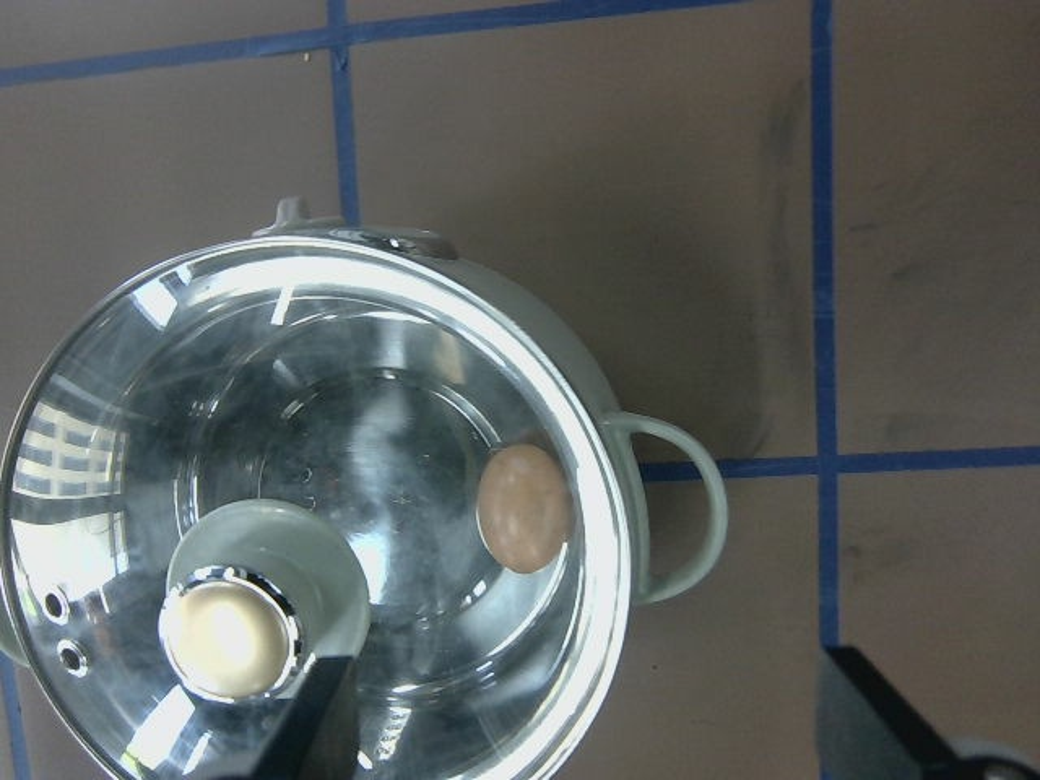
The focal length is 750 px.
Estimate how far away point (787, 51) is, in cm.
36.2
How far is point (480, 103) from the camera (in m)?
0.379
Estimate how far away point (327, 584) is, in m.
0.234
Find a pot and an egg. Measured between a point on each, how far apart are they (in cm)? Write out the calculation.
Pot: at (319, 439), depth ~ 34.7 cm
Egg: at (525, 519), depth ~ 31.8 cm
Offset in the image plane ~ 10.1 cm
Depth offset = 34.7 - 31.8 = 2.9 cm
Straight-line distance = sqrt(offset in the image plane**2 + depth offset**2) = sqrt(10.1**2 + 2.9**2) = 10.5 cm
